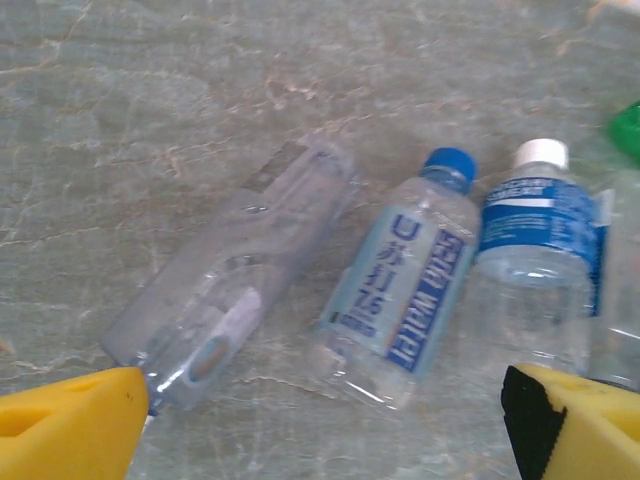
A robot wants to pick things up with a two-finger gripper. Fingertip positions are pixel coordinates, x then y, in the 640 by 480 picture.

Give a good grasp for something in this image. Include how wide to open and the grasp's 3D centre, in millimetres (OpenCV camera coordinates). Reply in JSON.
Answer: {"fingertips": [[330, 254], [450, 327]], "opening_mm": 79, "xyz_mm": [42, 28, 220]}

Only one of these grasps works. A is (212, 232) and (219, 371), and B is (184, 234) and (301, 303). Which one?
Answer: B

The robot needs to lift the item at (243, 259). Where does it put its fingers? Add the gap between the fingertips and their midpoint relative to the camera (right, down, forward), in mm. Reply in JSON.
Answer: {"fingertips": [[190, 224], [298, 309]], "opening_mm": 76, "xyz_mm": [-39, 14, 217]}

